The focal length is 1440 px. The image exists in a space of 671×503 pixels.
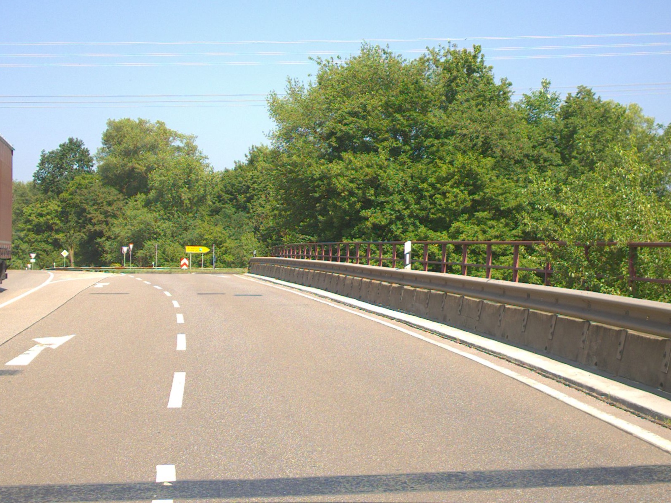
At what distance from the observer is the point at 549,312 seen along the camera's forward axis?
1729 cm

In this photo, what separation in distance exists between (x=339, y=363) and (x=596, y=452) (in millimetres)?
6742

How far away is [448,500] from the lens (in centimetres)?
805

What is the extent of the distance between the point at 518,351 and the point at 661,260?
2.11 metres

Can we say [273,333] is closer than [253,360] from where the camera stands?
No

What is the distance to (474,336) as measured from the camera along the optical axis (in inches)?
781

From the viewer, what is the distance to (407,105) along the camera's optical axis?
6304 centimetres

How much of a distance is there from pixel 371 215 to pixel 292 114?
9.93 metres

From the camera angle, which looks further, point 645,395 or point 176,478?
point 645,395

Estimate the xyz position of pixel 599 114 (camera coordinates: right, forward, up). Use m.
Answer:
(11.85, 64.50, 6.09)

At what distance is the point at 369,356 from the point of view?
1711cm

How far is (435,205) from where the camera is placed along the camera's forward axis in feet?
200

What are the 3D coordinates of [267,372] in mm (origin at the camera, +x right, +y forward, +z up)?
(-708, 15043, -1258)

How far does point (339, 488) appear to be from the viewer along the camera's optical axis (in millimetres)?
8408

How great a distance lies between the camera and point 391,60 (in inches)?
2505

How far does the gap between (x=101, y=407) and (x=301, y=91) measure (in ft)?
192

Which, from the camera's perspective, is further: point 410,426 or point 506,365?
point 506,365

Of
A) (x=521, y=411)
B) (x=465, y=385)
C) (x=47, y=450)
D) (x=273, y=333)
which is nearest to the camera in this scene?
(x=47, y=450)

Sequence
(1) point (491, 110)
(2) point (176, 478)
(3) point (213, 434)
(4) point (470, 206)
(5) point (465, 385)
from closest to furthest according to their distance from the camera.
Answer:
(2) point (176, 478) < (3) point (213, 434) < (5) point (465, 385) < (4) point (470, 206) < (1) point (491, 110)

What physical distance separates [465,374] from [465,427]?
3.95m

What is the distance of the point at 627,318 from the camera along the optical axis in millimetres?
14146

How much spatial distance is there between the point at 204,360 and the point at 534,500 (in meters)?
8.70

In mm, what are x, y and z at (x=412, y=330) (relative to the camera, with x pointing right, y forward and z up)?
(1142, 21397, -1177)
